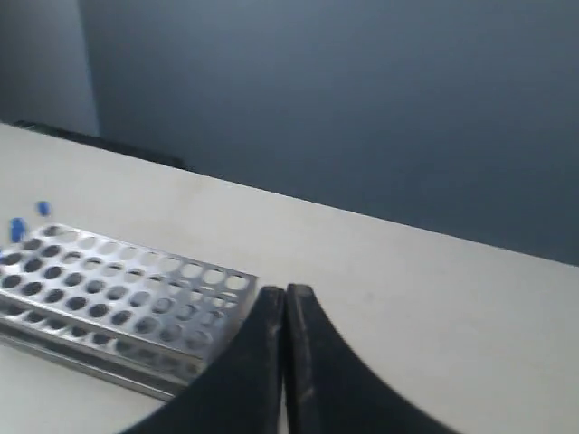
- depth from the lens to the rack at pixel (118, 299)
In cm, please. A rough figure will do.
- 43cm
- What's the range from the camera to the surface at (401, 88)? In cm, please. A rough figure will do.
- 88cm
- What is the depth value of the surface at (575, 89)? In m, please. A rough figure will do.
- 0.77m
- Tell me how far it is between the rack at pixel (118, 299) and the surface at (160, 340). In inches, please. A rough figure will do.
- 3in
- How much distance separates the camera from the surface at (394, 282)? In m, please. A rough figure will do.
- 0.59m
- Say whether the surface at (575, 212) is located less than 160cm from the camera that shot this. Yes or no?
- Yes
